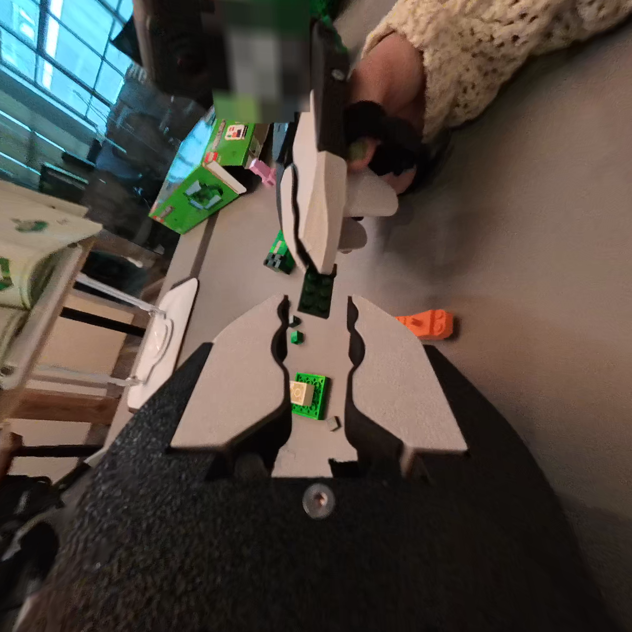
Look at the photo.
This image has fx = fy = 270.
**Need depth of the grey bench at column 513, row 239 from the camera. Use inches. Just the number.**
6.1

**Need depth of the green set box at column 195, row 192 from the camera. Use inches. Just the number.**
19.1

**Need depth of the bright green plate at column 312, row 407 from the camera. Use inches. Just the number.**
8.0

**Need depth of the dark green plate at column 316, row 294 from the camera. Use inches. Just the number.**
5.4

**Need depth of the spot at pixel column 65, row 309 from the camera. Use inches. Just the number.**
48.4

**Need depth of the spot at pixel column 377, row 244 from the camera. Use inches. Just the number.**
8.8

